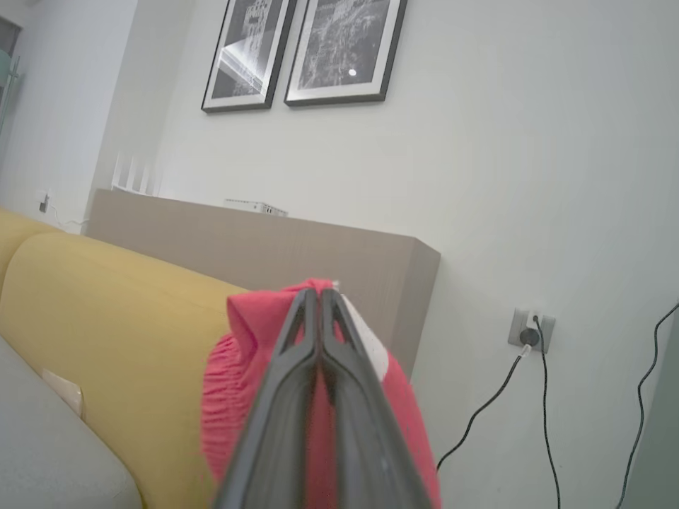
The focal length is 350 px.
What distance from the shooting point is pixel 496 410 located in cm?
87.3

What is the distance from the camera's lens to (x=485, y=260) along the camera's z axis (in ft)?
3.10

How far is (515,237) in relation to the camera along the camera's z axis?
92.2 centimetres

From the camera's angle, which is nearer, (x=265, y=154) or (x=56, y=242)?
(x=56, y=242)

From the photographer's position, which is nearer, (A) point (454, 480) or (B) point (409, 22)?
(A) point (454, 480)

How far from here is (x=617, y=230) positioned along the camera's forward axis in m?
0.82

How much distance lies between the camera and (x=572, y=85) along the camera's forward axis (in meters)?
0.92

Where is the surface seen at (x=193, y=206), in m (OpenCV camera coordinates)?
(-0.500, -0.164, 1.160)

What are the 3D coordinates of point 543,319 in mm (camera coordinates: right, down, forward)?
(496, 158, 860)

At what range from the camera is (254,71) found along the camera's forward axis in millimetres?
1435

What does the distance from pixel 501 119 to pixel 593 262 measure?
44.4 cm

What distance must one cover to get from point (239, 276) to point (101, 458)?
1.802ft

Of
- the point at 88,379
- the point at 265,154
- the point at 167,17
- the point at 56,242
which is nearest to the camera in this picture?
the point at 88,379

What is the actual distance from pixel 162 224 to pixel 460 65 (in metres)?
1.12

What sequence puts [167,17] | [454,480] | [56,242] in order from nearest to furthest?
[454,480]
[56,242]
[167,17]

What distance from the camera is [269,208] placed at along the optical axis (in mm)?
1091

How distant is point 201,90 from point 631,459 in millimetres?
2009

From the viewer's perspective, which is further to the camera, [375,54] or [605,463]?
[375,54]

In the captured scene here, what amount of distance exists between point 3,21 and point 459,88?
3.58 meters

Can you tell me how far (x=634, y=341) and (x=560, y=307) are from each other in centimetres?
15.7

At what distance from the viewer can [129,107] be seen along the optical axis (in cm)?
160.5

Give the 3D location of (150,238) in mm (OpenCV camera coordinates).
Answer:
(-713, -61, 1259)

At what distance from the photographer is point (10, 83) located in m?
2.35
